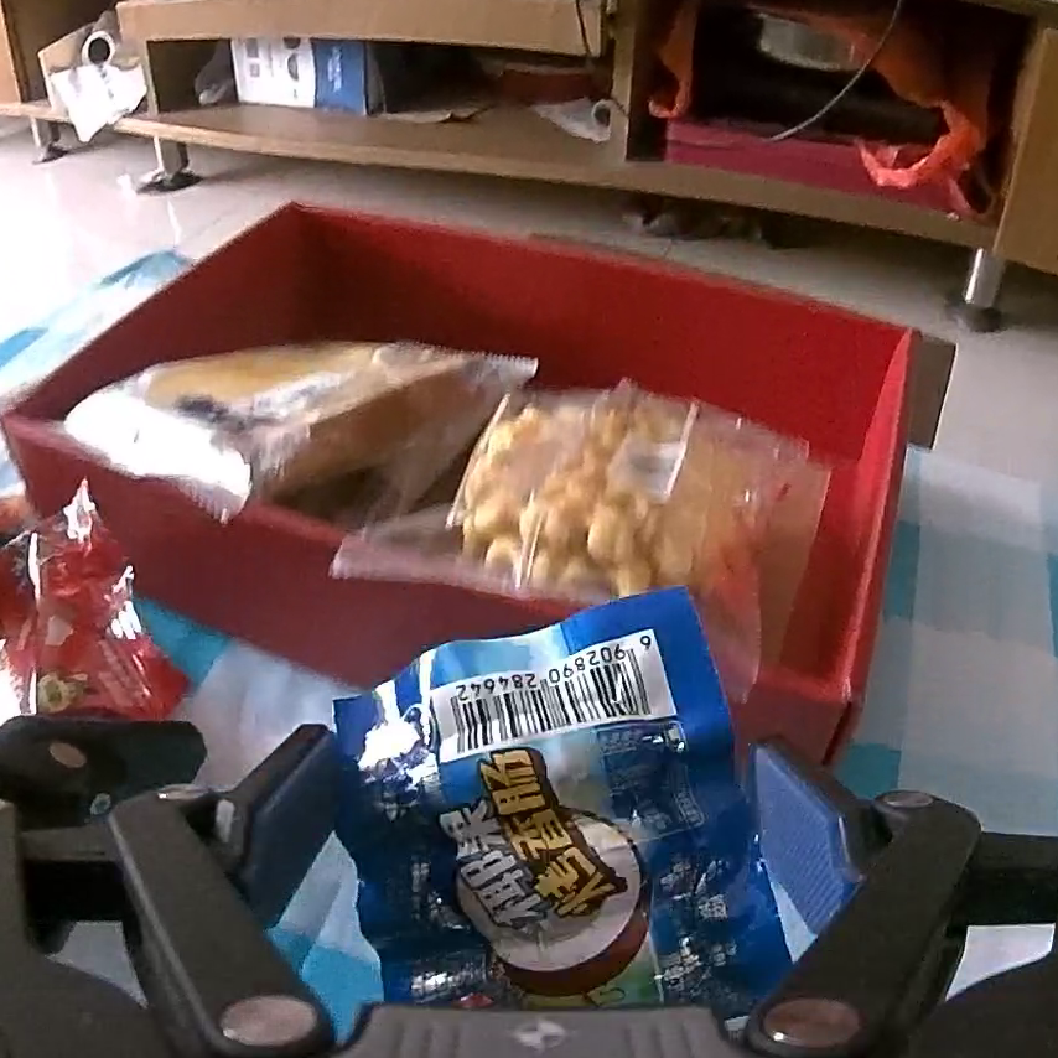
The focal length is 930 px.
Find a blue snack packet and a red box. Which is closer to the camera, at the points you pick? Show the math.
Blue snack packet: pixel (546, 828), depth ≈ 13.0 cm
Red box: pixel (823, 374), depth ≈ 34.6 cm
Compare the depths: 13.0 < 34.6
Closer: blue snack packet
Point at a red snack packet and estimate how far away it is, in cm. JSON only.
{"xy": [45, 632], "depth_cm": 18.4}
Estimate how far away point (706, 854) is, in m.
0.129
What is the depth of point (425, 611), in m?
0.240
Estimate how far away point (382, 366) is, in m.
0.315
